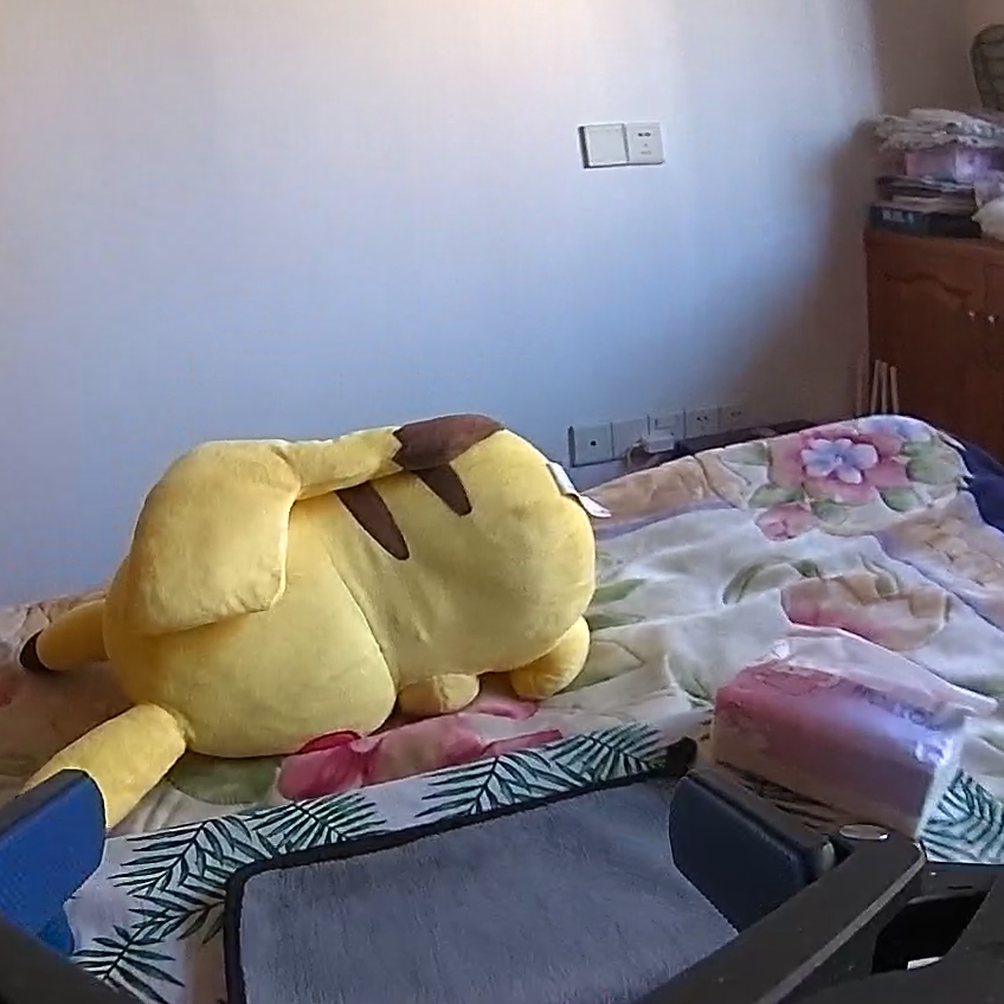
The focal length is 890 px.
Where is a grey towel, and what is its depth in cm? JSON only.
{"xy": [559, 911], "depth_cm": 44.3}
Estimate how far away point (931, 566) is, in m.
0.759
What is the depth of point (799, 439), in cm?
100.9
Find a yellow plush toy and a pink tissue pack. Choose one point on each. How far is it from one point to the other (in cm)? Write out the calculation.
Yellow plush toy: at (296, 590), depth ≈ 62.6 cm
Pink tissue pack: at (835, 718), depth ≈ 47.4 cm
Gap in the image plane ≈ 34.0 cm
Depth gap = 62.6 - 47.4 = 15.2 cm
Straight-line distance = √(gap in the image plane² + depth gap²) = √(34.0² + 15.2²) = 37.2 cm
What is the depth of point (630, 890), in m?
0.447
